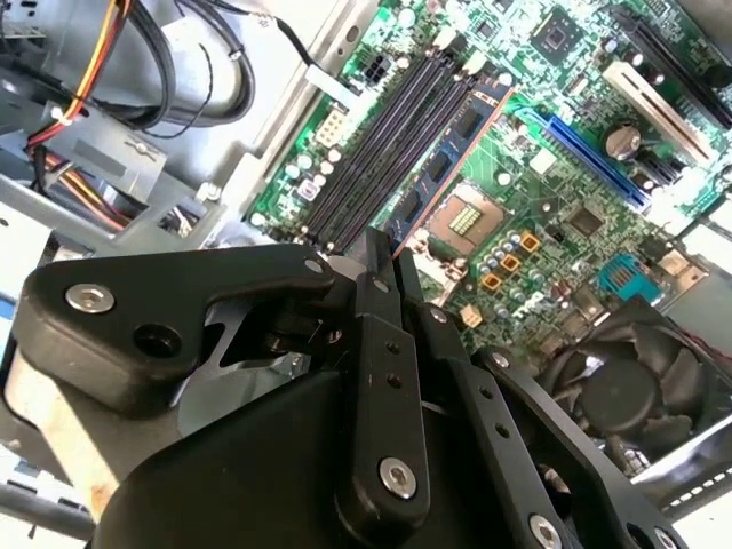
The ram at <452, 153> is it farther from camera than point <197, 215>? No
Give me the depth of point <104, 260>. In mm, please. The depth is 77 millimeters.
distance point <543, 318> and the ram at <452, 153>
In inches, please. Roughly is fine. It comes to 9 inches.
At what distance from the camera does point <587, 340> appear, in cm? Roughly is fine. Roughly 29 centimeters from the viewpoint.
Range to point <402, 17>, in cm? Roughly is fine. Approximately 24 centimeters.
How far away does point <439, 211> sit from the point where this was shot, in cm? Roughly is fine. It's roughly 29 centimeters from the lens.
